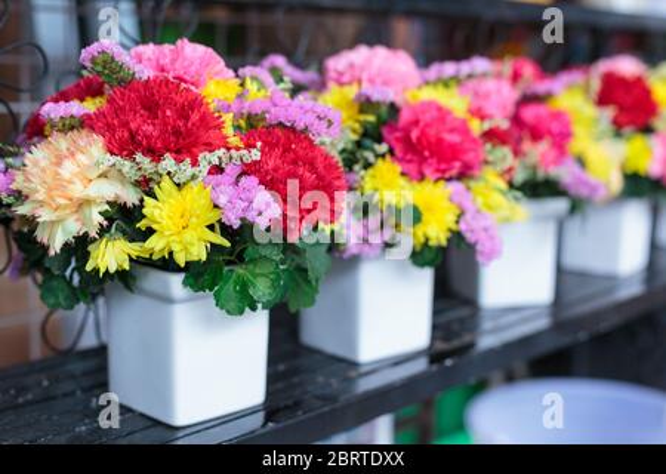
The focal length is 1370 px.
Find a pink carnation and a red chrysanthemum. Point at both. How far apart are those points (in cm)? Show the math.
Pink carnation: at (182, 62), depth ≈ 90.2 cm
Red chrysanthemum: at (157, 122), depth ≈ 83.0 cm
Difference in the image plane ≈ 4.6 cm
Depth difference = 90.2 - 83.0 = 7.2 cm
Total distance = √(difference in the image plane² + depth difference²) = √(4.6² + 7.2²) = 8.5 cm
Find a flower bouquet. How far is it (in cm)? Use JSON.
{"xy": [178, 218], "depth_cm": 83.4}
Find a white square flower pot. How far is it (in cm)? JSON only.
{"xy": [182, 351], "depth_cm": 89.2}
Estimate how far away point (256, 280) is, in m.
0.857
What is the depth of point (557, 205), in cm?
118.8
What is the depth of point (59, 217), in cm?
83.5
